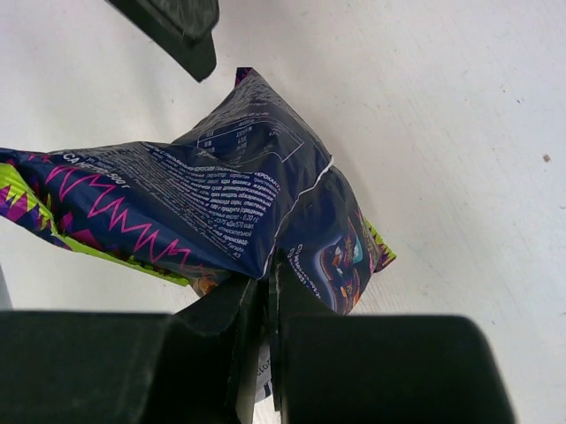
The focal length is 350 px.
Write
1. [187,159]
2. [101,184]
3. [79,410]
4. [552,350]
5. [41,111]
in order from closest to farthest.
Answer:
[79,410]
[101,184]
[187,159]
[552,350]
[41,111]

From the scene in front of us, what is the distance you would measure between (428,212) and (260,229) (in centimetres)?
21.9

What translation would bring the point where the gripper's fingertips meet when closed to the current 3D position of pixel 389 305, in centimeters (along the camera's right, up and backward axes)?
(9.4, -5.6, -13.5)

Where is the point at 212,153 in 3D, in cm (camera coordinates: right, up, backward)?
(-3.1, 2.8, -15.1)

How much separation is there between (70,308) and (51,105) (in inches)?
7.65

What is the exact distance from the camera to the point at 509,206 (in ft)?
0.953

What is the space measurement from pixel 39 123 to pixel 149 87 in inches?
4.39

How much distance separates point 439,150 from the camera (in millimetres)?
301

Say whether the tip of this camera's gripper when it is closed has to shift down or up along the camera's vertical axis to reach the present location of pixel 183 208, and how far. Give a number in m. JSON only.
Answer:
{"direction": "up", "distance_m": 0.019}

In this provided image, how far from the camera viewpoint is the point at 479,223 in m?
0.290

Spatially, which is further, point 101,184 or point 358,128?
point 358,128

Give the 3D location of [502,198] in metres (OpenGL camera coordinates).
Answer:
(0.187, 0.016, -0.292)

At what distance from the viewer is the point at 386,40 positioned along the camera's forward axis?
1.049ft

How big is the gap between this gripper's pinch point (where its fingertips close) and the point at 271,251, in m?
0.027

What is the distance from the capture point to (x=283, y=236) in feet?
0.445

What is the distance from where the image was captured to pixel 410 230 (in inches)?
11.52

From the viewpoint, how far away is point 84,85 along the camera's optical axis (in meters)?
0.332

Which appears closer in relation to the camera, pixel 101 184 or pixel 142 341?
pixel 142 341

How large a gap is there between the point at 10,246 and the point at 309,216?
12.01 inches

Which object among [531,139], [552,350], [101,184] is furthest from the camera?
[531,139]

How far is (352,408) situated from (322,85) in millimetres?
321

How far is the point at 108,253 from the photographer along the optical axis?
10.7 cm

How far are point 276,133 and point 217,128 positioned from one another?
0.029 metres

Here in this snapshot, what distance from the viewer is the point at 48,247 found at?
1.015ft

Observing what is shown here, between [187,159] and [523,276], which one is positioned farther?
[523,276]

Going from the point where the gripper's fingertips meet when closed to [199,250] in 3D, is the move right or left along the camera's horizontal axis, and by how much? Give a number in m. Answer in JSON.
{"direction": "left", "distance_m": 0.019}

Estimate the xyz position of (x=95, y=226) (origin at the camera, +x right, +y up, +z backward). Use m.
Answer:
(-0.056, -0.003, -0.102)
